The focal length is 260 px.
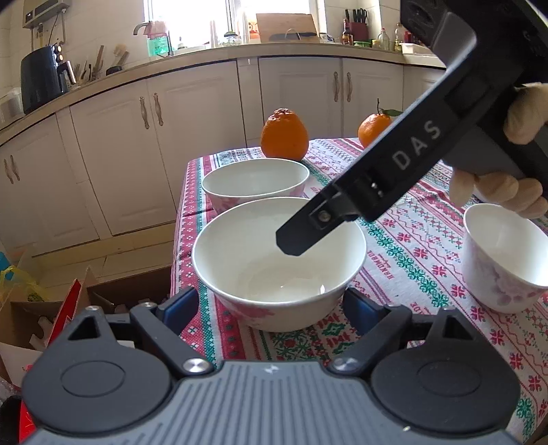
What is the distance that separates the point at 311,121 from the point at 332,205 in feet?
3.491

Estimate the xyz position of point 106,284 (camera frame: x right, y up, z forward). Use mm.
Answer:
(-388, -127, 499)

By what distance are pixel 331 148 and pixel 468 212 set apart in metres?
0.336

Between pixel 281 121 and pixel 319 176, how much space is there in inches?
4.05

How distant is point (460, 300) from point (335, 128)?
107.7cm

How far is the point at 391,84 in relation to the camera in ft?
3.300

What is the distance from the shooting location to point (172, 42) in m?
1.091

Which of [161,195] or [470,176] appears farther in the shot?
[161,195]

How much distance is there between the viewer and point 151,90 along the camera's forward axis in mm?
806

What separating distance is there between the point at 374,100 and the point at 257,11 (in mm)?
885

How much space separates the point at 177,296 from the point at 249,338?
64mm

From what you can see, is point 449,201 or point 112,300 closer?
point 449,201

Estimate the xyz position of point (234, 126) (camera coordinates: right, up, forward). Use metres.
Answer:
(-0.152, 0.427, 0.981)

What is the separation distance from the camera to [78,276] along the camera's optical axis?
1004 mm

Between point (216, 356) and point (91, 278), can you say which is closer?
point (216, 356)

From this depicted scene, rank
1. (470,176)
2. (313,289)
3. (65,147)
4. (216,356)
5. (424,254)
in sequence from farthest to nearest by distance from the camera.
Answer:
(65,147) > (424,254) > (313,289) > (216,356) > (470,176)

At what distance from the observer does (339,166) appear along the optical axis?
39.4 cm

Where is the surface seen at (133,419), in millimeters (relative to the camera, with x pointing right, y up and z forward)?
(-27, -37, 34)

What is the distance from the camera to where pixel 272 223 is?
0.198 meters

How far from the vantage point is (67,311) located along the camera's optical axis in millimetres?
423

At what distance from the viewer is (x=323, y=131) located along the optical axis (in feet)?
3.564

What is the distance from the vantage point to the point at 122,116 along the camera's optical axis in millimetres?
824

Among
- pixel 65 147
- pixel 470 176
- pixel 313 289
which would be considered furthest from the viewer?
pixel 65 147
